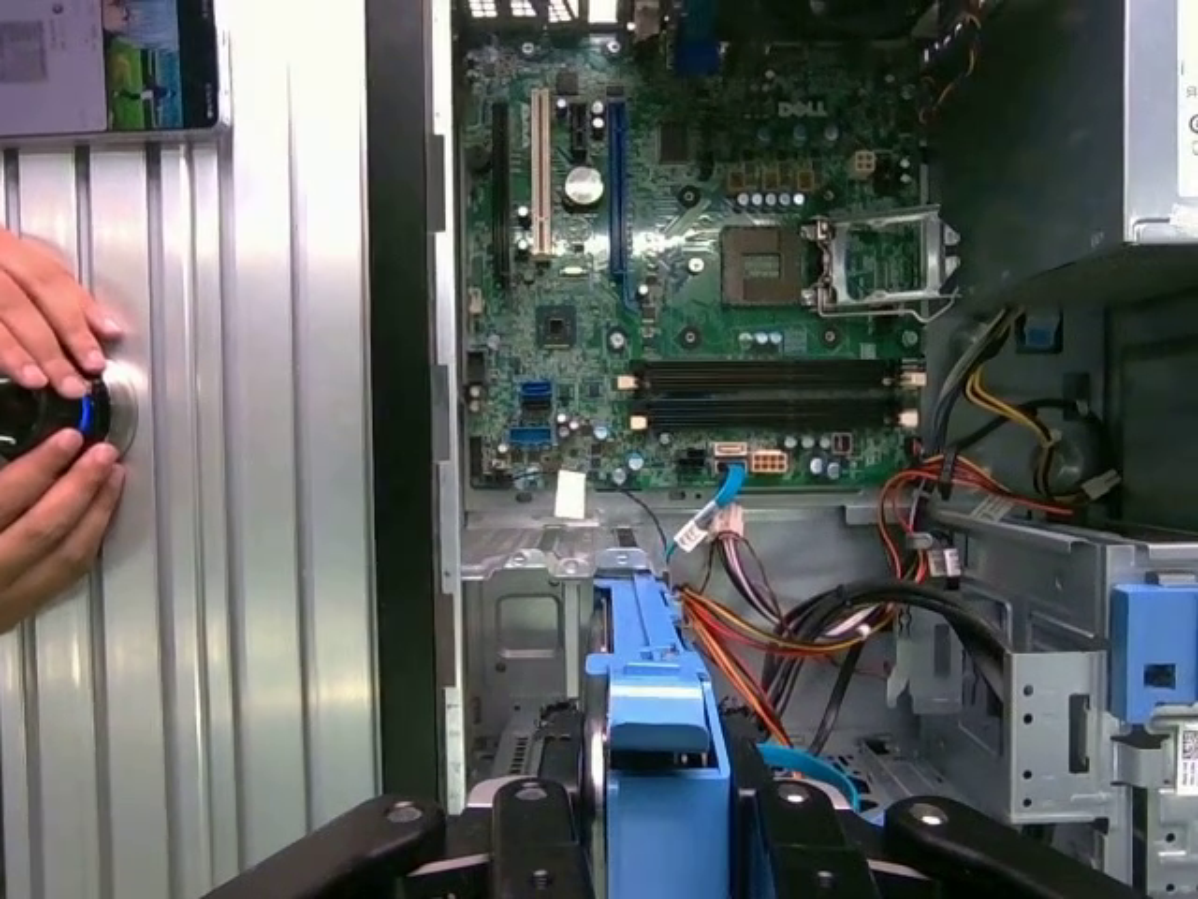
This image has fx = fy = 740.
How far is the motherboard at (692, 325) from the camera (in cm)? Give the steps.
Physical size ≈ 21.6 cm
Opposite edges: (692, 75), (692, 484)
Apparent size = 484 - 75 = 409 px
Depth = focal length · physical size / apparent size = 740 · 21.6 / 409 = 39.1 cm
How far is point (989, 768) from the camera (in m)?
0.334
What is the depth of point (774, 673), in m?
0.356
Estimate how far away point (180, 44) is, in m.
0.392
